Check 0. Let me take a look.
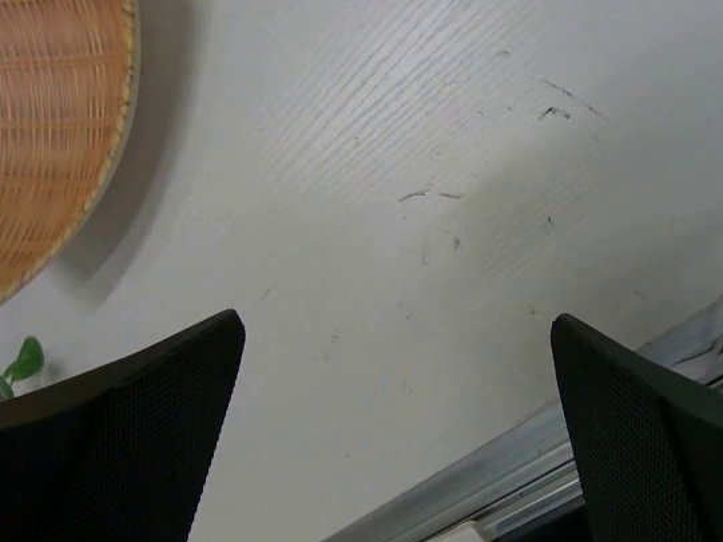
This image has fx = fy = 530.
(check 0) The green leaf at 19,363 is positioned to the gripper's left.
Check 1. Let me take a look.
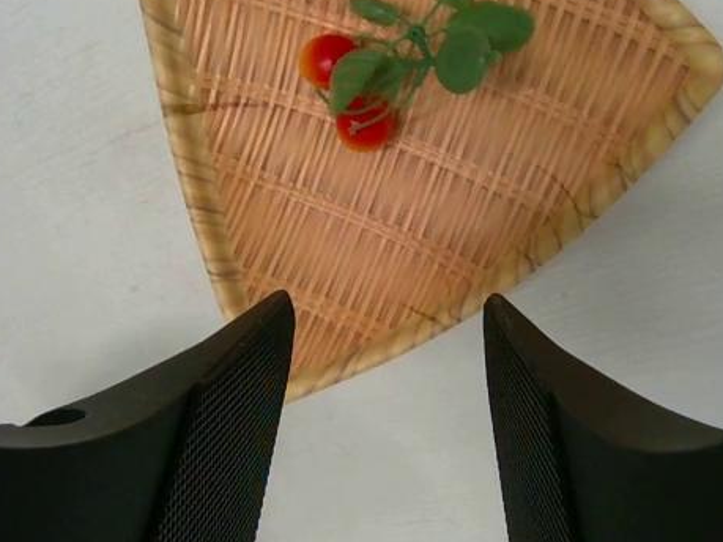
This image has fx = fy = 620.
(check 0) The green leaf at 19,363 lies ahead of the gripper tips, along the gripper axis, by 11.0 cm.
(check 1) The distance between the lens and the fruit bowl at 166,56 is 25.7 cm.
